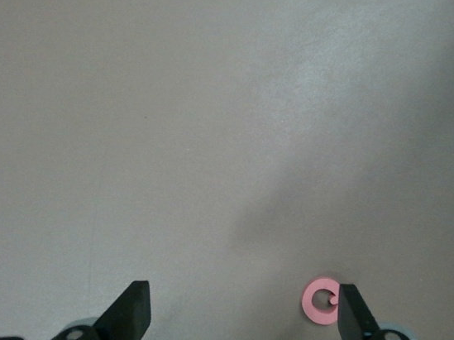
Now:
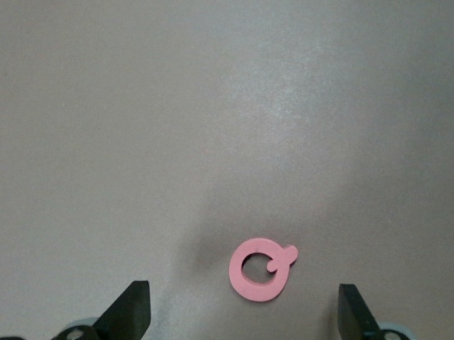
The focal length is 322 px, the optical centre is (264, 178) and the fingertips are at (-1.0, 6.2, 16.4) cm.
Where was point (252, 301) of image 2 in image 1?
[314, 322]
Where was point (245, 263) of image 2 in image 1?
[314, 295]
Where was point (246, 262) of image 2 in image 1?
[314, 295]
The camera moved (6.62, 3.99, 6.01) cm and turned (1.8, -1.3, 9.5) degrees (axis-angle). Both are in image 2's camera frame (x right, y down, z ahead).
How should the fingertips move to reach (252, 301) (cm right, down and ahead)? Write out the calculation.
In image 1: (314, 322)
Lens distortion: small
Corrected for the turn = (314, 322) rotated by (-1.8, 1.3, -9.5) degrees = (347, 324)
Disparity in x = 347 - 252 = 95 px
Pixels from centre = 347 - 264 = 83 px
Depth = (focal length × move right - pixels from centre × move ahead) / disparity = (322 × 6.62 - 83 × 6.01) / 95 = (2131.64 - 498.83) / 95 = 1632.81 / 95 = 17.2 cm
Right of the camera = (x - centre x) × depth / focal length = (252 - 264) × 17.2 / 322 = -0.6 cm
Down from the camera = (y - centre y) × depth / focal length = (301 - 178) × 17.2 / 322 = 6.6 cm
From the fingertips = (right, down, depth) - fingertips = (-0.6, 6.6, 17.2) - (-1.0, 6.2, 16.4) = (0.4, 0.4, 0.8) cm
Would closing now pinch that exact spot? maybe
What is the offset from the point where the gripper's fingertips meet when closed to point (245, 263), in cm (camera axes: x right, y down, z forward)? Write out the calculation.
In image 1: (314, 295)
Lens distortion: small
Corrected for the turn = (314, 295) rotated by (-1.8, 1.3, -9.5) degrees = (342, 296)
Disparity in x = 342 - 245 = 97 px
Pixels from centre = 342 - 264 = 78 px
Depth = (focal length × move right - pixels from centre × move ahead) / disparity = (322 × 6.62 - 78 × 6.01) / 97 = (2131.64 - 468.78) / 97 = 1662.86 / 97 = 17.1 cm
Right of the camera = (x - centre x) × depth / focal length = (245 - 264) × 17.1 / 322 = -1.0 cm
Down from the camera = (y - centre y) × depth / focal length = (263 - 178) × 17.1 / 322 = 4.5 cm
From the fingertips = (right, down, depth) - fingertips = (-1.0, 4.5, 17.1) - (-1.0, 6.2, 16.4) = (0.0, -1.7, 0.7) cm
Would closing now pinch that exact spot? maybe
